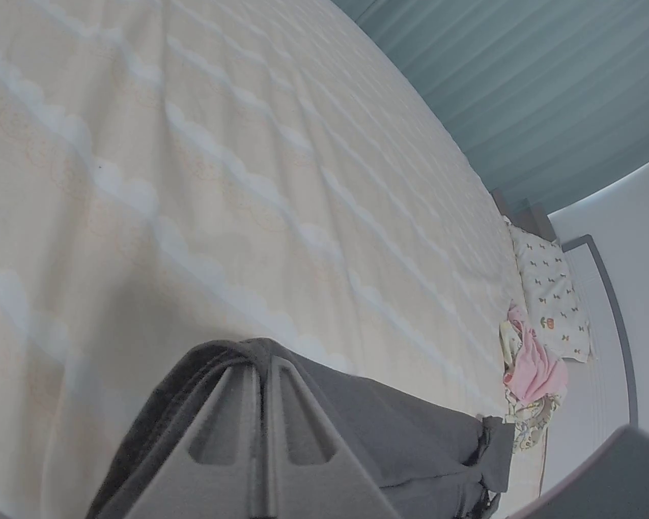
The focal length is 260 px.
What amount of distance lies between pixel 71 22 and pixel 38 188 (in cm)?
14.9

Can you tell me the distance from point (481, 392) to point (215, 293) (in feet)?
1.471

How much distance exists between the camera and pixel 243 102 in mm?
189

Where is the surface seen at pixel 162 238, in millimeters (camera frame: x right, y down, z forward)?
(-78, -9, 112)

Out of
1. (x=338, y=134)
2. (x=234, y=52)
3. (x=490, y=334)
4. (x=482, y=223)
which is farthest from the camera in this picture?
(x=482, y=223)

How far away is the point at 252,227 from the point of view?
158mm

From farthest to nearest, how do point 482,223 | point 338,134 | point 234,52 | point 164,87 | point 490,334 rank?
point 482,223 > point 490,334 > point 338,134 > point 234,52 > point 164,87

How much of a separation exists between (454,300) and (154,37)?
468 millimetres

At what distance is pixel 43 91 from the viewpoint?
73 mm

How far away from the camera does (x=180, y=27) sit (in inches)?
6.34

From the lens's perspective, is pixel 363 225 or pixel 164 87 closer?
pixel 164 87

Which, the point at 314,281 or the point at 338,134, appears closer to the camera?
the point at 314,281

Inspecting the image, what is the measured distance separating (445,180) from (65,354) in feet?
2.268

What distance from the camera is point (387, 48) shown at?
108.5 centimetres

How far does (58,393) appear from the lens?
64 mm

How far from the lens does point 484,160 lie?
144.4cm

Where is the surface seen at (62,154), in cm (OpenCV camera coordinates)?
(-12.5, -4.9, 8.1)

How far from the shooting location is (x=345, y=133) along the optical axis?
0.995ft

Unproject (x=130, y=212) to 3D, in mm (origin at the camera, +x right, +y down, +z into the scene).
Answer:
(-92, -21, 103)

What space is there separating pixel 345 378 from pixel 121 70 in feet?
0.831

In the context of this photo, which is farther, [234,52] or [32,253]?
[234,52]

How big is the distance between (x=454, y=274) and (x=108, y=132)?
0.459m

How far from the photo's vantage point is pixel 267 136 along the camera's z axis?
197mm
